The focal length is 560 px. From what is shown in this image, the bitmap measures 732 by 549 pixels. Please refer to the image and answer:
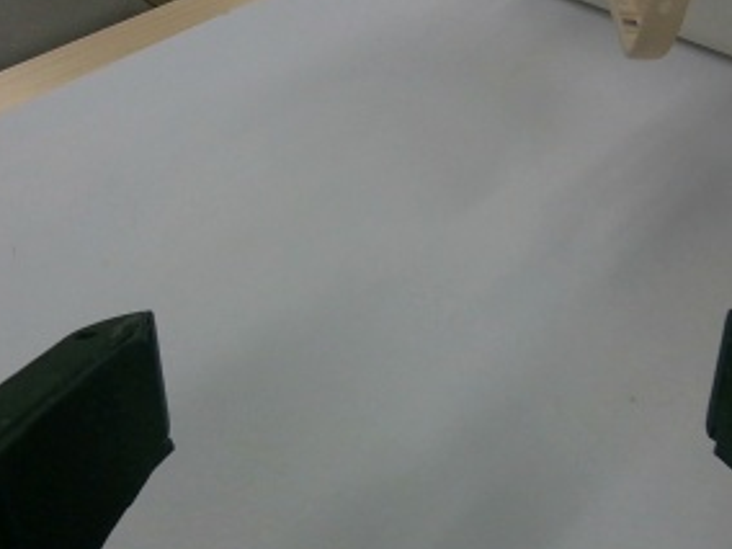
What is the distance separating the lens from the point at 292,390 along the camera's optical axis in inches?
8.05

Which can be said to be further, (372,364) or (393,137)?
(393,137)

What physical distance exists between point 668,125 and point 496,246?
0.13 m

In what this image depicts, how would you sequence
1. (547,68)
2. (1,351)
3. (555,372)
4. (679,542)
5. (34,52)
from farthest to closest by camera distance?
(34,52), (547,68), (1,351), (555,372), (679,542)

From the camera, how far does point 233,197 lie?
0.28m

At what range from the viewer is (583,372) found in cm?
19.9

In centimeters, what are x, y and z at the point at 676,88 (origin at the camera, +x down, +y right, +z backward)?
(-10.3, 17.2, -30.3)

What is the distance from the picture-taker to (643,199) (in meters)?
0.25

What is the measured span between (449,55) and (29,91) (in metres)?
0.28

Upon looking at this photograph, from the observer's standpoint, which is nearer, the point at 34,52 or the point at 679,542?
the point at 679,542

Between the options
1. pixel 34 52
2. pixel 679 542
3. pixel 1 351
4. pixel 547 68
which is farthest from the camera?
pixel 34 52

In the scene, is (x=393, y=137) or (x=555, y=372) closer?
(x=555, y=372)

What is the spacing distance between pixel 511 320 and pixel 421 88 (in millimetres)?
168

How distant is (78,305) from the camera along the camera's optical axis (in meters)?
0.24

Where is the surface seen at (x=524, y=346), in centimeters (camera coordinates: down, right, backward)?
(2.7, 6.0, -20.8)

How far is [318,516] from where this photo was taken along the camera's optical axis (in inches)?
6.86

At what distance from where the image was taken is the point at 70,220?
27.5cm

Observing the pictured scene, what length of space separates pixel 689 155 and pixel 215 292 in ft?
0.77

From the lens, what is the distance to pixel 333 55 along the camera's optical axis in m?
0.36

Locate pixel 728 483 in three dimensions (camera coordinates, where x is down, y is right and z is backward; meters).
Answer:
(0.066, 0.115, -0.169)

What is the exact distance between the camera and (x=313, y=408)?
19.9cm

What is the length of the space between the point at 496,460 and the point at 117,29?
0.43 metres

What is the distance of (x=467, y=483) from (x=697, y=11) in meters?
0.29
